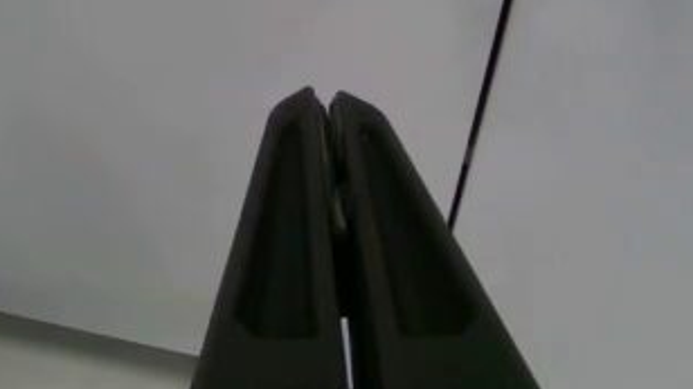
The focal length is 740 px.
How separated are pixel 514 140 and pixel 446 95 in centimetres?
4.5

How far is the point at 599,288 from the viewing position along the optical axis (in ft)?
1.533

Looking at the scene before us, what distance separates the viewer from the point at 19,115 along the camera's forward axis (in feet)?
1.468

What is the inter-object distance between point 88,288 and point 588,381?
39.4cm

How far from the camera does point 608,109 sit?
35.8 centimetres

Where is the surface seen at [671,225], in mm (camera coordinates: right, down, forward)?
(172, 16, 412)

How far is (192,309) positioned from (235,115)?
0.770 ft

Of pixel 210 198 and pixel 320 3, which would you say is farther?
pixel 210 198

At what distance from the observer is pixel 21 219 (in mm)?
544

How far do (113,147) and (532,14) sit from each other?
0.266 metres

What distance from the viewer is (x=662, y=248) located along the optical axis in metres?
0.427

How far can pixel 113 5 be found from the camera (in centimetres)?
36.4

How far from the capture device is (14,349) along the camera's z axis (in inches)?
29.55

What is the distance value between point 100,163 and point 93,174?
15mm

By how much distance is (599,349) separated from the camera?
1.700 ft

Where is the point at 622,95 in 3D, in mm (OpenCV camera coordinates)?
(126, -47, 350)

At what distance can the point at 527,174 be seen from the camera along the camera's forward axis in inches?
15.80

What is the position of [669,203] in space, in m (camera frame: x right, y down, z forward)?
(0.166, 0.004, 0.399)

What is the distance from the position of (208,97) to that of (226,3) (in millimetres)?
68

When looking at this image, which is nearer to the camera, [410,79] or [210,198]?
[410,79]
